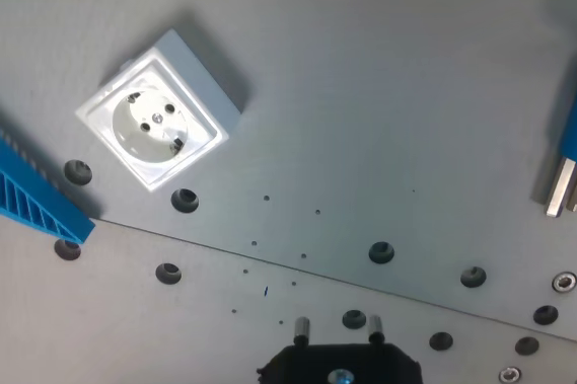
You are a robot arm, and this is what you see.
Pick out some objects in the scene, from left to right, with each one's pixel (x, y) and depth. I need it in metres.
- blue plastic part: [25, 198]; 0.388 m
- white power socket: [162, 111]; 0.354 m

